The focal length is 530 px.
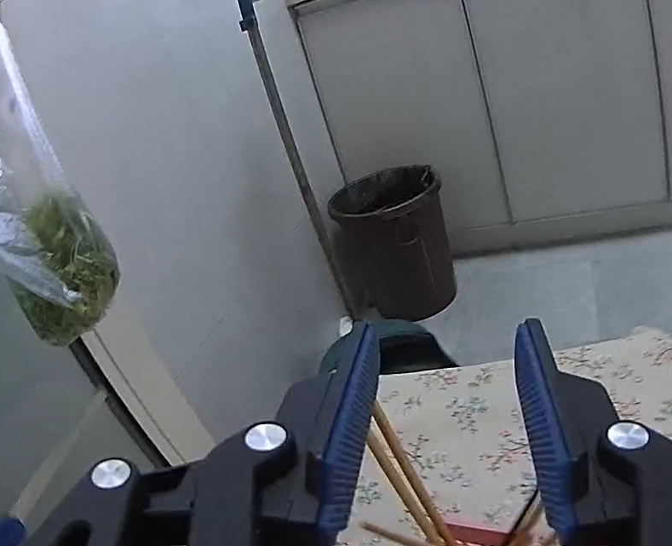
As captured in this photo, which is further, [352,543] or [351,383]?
[352,543]

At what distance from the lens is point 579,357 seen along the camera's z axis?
558 millimetres

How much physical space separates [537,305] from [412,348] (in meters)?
0.317

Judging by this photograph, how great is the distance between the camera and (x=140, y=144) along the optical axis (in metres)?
0.737

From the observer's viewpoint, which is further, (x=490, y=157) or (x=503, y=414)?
(x=490, y=157)

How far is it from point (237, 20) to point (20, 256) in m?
0.825

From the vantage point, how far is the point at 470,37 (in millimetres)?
1055

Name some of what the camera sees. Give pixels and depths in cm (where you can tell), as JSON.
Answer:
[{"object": "dark bin", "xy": [394, 243], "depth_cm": 110.8}, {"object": "mop pole", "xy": [288, 149]}]

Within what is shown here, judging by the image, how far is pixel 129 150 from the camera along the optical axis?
71.3 cm

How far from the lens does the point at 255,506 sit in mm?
76

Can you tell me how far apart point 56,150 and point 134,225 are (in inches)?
6.57

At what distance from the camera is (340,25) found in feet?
3.752

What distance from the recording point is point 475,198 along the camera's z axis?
49.97 inches

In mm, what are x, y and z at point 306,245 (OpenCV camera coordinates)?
(-67, -59, 1167)

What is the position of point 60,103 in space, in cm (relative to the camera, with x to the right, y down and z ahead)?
(-37.3, -20.2, 59.4)

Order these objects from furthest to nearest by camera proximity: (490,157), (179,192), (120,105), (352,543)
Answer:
(490,157)
(179,192)
(120,105)
(352,543)

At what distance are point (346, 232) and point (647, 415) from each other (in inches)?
31.13

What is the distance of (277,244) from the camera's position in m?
1.064
